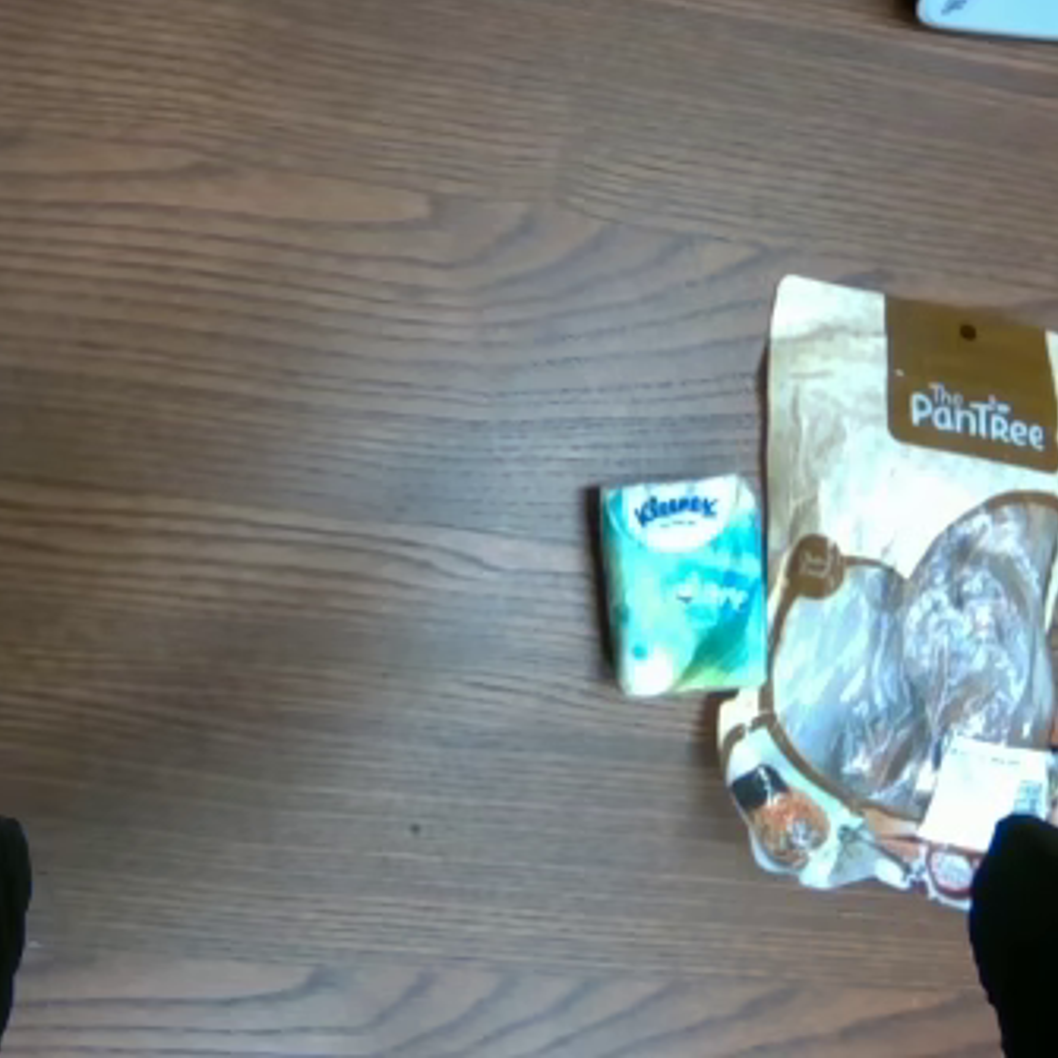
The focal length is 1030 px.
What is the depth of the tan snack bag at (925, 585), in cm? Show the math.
Actual span ≈ 22.0 cm
Endpoints: (887, 880), (962, 310)
Span in the image = √((962 - 887)² + (880 - 310)²) = 575 px
Distance = focal length · actual span / span in the image = 1030 · 22.0 / 575 = 39.4 cm
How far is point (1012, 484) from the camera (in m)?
0.38
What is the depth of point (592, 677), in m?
0.39
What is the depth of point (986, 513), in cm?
37.6
